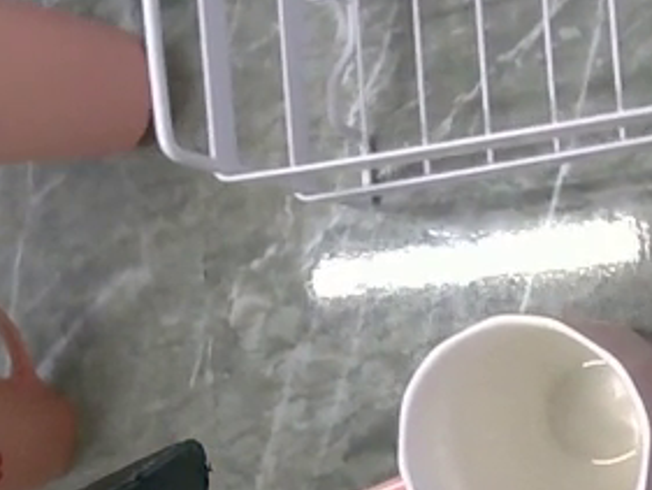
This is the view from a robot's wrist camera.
estimated depth of the pale pink mug at <537, 437> ... 375 millimeters
d(the pale pink mug at <537, 437>, the point at <326, 391>) ... 110 millimeters
measured depth of the point at <42, 328> ... 532 millimeters
nearer of the point at <93, 430> and the point at <38, 89> ... the point at <38, 89>
the point at <513, 15> range from camera ... 401 millimeters
the point at <326, 391> depth estimate ... 438 millimeters
distance from the point at <293, 451> to the point at <38, 89> ... 197 millimeters
